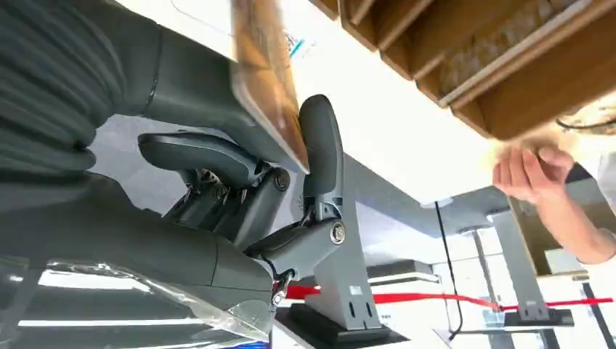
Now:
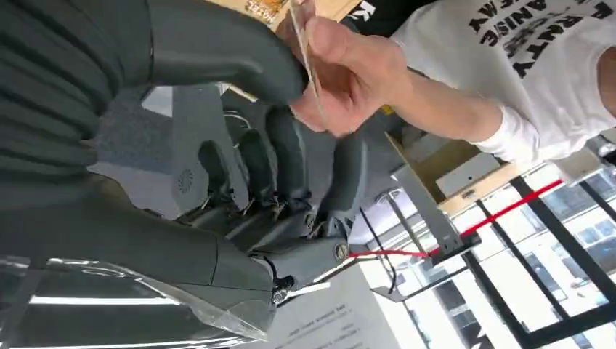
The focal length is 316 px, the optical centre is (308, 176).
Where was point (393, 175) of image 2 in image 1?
[490, 216]
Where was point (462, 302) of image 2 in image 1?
out of view
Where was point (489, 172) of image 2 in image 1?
out of view
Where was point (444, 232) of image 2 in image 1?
[530, 296]
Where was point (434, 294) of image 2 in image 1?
[490, 344]
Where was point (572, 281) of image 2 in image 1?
out of view
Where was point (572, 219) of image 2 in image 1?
out of view
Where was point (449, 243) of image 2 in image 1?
[532, 310]
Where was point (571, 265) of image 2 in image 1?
out of view
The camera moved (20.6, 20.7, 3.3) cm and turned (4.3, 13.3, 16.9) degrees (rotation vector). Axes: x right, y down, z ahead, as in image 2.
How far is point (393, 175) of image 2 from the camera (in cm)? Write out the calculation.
In image 1: (490, 216)
Lens distortion: small
With the camera's turn undone = (490, 216) rotated by (-4.3, -13.3, -16.9) degrees = (411, 195)
Shift in y = 195 - 175 = 20 px
Pixels from centre = 195 - 176 = 19 px
Depth = (focal length · move down - pixels from centre · move ahead) / shift = (316 · 20.7 - 19 · 3.3) / 20 = (6541.2 - 62.7) / 20 = 6478.5 / 20 = 323.9 cm
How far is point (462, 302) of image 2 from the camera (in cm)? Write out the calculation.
In image 1: out of view, so can't triangulate
Depth ≈ 411.5 cm
